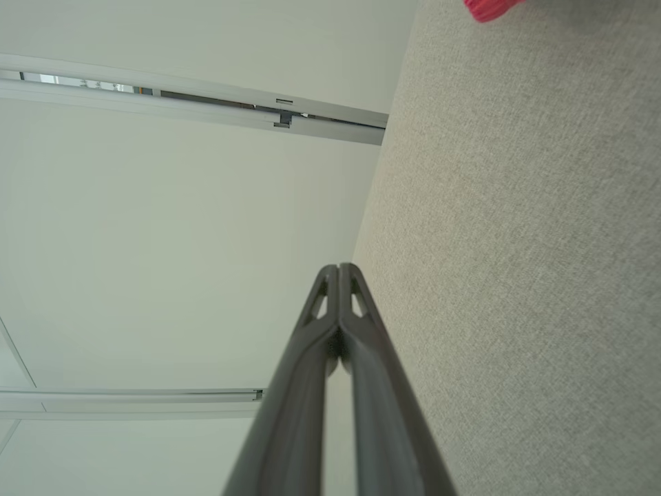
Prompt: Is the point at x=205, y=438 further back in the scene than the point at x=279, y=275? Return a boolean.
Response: True

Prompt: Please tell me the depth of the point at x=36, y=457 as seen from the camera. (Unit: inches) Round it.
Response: Around 41 inches

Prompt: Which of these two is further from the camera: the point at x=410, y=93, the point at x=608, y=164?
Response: The point at x=410, y=93

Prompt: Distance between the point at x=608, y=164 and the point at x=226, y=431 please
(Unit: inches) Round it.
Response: Around 55 inches

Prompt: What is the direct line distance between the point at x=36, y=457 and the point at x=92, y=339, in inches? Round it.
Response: Around 17 inches

